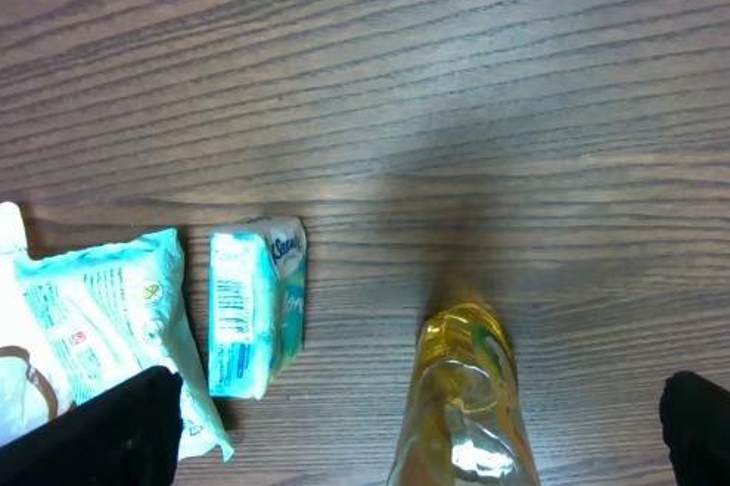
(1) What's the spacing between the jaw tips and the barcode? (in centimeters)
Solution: ~13 cm.
